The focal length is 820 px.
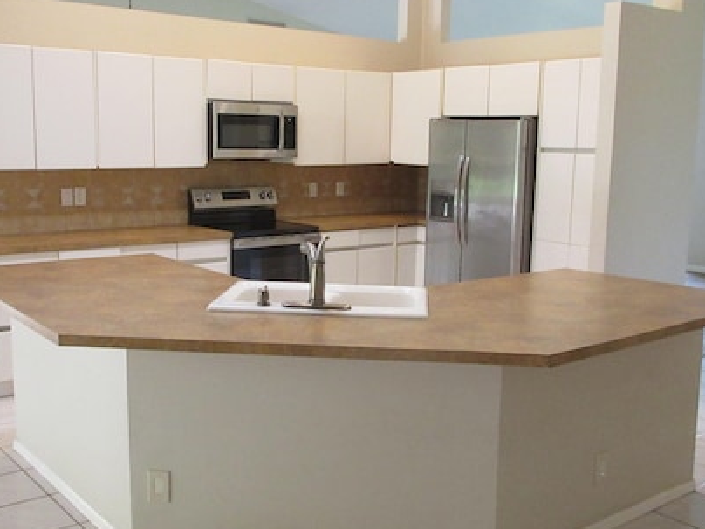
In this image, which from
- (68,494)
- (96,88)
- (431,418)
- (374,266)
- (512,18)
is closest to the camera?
(431,418)

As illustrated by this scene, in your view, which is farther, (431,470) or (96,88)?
(96,88)

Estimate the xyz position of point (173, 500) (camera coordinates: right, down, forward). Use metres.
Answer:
(-0.61, 0.80, 2.80)

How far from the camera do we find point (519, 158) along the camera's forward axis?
5.15 meters

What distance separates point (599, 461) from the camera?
10.2ft

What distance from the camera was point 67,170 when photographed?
5037 mm

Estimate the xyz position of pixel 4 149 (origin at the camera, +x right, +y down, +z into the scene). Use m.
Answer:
(-1.94, -0.64, 4.50)

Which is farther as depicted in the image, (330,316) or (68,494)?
(68,494)

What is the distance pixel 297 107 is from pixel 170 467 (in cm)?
337

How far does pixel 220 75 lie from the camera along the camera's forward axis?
5.28 m

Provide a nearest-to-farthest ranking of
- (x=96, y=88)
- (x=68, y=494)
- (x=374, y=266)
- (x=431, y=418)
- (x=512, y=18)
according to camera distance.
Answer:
1. (x=431, y=418)
2. (x=68, y=494)
3. (x=96, y=88)
4. (x=374, y=266)
5. (x=512, y=18)

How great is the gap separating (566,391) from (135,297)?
1577 mm

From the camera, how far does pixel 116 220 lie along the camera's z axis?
17.6 ft

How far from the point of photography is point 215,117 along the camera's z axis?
17.1 ft

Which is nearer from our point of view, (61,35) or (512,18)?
(61,35)

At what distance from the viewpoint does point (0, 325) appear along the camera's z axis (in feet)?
14.4

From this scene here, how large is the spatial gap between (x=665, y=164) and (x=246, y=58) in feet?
9.39

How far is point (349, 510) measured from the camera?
9.14 ft

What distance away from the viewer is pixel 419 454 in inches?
108

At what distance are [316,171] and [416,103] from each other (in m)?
0.93

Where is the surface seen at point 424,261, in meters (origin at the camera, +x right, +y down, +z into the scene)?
(0.52, -0.03, 5.99)

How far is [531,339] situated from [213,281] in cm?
137

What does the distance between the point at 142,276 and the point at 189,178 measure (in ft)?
7.66
